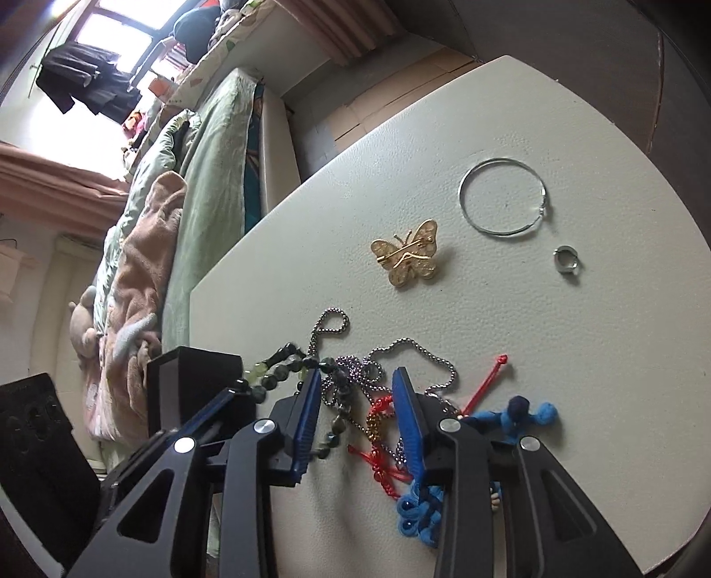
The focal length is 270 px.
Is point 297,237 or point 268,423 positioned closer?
point 268,423

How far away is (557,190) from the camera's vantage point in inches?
4.14

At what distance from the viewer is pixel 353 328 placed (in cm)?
16.3

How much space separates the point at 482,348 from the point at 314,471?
0.421ft

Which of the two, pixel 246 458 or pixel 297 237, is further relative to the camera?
pixel 297 237

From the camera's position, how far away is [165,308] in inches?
14.63

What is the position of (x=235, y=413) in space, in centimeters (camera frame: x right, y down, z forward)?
(-5.6, 5.1, 11.1)

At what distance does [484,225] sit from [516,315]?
0.164 ft

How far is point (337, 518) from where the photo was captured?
135 millimetres

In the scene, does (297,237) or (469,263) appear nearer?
(469,263)

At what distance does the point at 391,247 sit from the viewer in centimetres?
15.1

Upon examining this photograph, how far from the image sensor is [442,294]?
136 millimetres

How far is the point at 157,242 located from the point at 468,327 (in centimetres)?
51.5

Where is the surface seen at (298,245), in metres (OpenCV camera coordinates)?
(-0.044, -0.046, 0.208)

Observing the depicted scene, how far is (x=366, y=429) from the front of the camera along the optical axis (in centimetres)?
14.2

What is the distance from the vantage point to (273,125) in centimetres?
86.6

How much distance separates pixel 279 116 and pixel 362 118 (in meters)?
0.388
